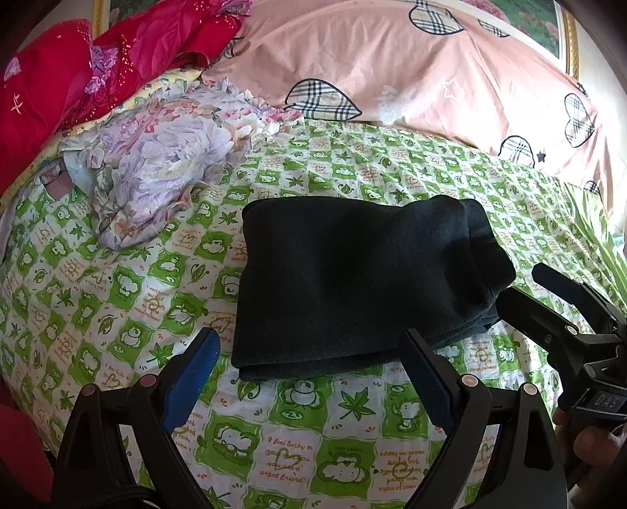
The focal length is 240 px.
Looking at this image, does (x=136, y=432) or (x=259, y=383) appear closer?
(x=136, y=432)

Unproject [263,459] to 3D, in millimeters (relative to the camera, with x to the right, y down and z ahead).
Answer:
(-30, 130, 118)

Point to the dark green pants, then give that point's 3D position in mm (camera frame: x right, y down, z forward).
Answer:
(352, 282), at (31, 13, 164)

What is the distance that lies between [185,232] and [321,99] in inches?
16.36

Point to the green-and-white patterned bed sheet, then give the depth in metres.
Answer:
(118,305), 0.188 metres

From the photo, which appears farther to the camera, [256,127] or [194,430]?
[256,127]

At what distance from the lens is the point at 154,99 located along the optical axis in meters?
0.326

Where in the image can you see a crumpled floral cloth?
[156,168]

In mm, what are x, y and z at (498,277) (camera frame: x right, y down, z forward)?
(154, 12, 150)

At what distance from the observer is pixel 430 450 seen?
0.392ft

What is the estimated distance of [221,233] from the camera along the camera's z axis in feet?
0.894

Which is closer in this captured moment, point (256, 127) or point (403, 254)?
point (403, 254)

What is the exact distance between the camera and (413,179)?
1.153ft

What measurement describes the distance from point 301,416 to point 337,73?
585mm

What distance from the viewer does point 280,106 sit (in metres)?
0.478

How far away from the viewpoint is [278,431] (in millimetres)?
134

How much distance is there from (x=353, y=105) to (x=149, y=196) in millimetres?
448

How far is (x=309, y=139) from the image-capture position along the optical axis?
43.7 cm

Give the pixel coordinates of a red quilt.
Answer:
[58, 86]

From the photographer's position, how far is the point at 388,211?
19.3cm

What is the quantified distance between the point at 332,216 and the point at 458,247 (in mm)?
114
